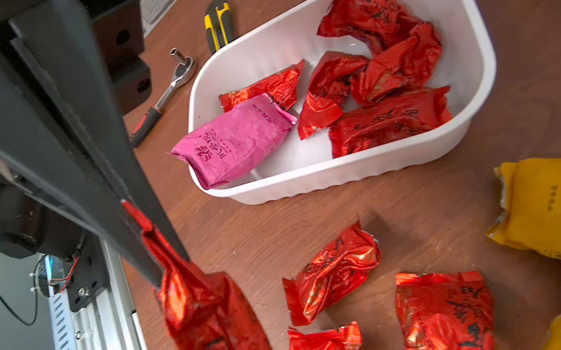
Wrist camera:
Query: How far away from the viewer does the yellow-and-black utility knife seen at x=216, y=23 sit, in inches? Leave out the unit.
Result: 21.9
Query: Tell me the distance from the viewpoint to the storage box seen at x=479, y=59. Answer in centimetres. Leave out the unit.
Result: 28.5
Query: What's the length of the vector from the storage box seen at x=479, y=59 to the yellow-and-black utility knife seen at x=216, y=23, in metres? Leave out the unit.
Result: 0.405
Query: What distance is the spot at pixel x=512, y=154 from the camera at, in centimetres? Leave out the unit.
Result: 29.9
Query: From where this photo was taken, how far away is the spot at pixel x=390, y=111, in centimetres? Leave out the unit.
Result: 32.1
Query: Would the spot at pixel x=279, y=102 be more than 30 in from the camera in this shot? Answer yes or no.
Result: No.
